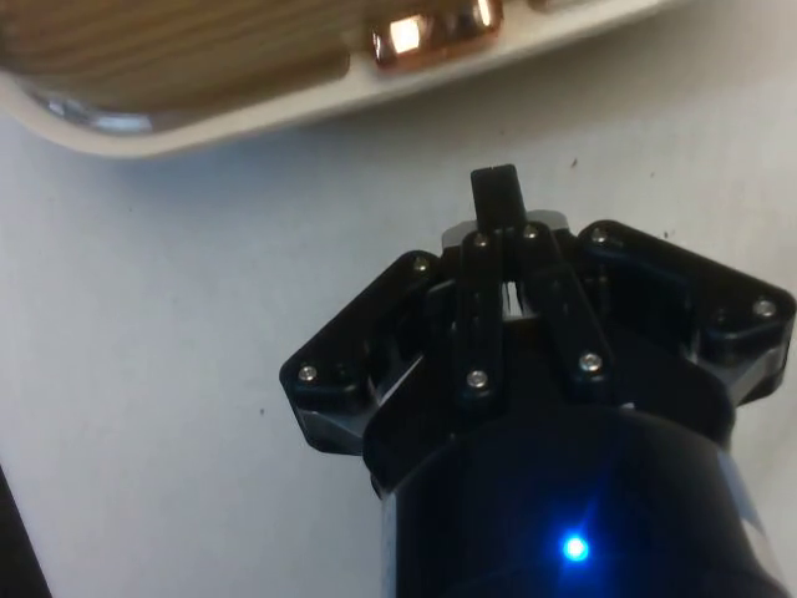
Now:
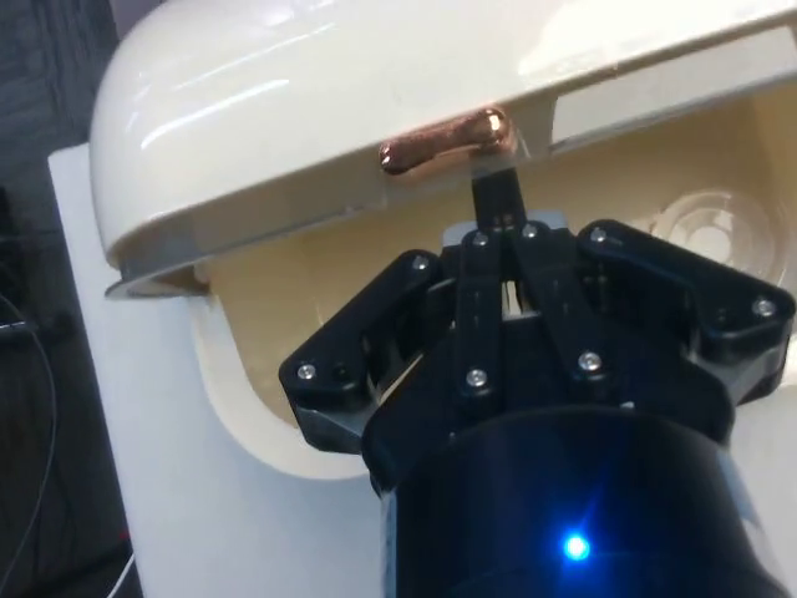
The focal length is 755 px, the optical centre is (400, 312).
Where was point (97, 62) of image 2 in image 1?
out of view
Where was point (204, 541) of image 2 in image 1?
[33, 301]
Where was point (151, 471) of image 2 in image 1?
out of view
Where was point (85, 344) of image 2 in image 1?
out of view
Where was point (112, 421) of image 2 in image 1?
out of view
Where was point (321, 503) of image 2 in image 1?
[173, 244]
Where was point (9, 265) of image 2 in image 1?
out of view
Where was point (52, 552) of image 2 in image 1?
out of view
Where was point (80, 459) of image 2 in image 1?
out of view
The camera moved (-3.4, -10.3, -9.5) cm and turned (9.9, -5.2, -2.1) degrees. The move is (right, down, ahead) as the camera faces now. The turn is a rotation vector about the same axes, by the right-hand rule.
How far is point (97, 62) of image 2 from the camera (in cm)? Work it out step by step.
Same point in image 1: out of view, so can't triangulate
Depth by eye: about 148.1 cm
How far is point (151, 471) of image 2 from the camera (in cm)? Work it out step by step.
Same point in image 1: out of view, so can't triangulate
Depth by eye: about 57.3 cm
